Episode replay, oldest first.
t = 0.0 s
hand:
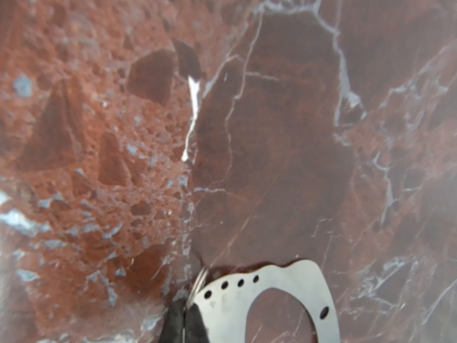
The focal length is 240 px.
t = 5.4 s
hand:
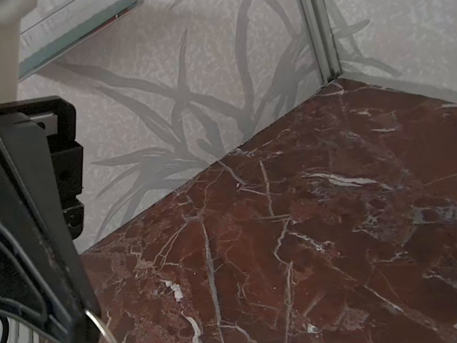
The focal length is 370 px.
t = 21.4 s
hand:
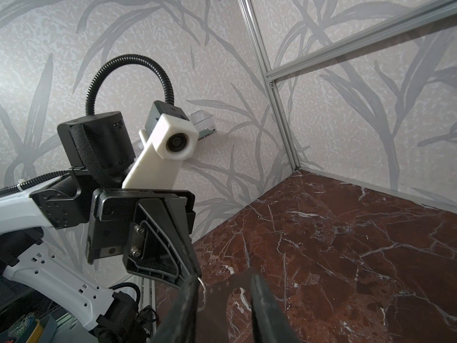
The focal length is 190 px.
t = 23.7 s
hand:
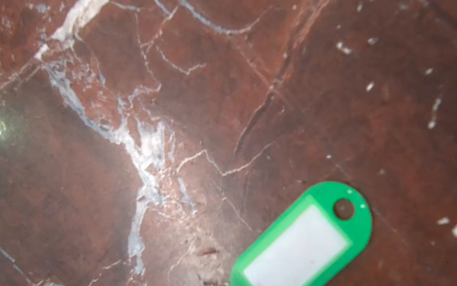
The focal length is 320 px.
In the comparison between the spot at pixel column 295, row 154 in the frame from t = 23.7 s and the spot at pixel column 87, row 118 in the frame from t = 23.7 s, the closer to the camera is the spot at pixel column 295, row 154 in the frame from t = 23.7 s.
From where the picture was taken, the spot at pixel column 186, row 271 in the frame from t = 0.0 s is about 3.9 inches away.
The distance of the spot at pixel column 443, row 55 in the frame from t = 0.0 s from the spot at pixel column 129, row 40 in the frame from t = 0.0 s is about 7.1 inches.
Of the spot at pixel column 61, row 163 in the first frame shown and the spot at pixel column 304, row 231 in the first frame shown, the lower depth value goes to the spot at pixel column 61, row 163 in the first frame shown.
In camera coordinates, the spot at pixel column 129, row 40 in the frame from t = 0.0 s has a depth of 2.6 inches.
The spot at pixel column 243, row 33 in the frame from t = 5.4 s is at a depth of 30.7 inches.
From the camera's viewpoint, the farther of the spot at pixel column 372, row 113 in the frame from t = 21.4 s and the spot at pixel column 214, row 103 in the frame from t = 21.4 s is the spot at pixel column 214, row 103 in the frame from t = 21.4 s.
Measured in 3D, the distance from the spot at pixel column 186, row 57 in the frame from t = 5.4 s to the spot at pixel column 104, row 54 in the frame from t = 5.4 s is 6.5 inches.
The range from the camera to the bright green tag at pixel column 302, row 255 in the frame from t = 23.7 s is 3.8 inches.
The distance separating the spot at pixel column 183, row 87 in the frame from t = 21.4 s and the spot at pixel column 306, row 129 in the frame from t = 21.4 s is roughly 19.4 inches.
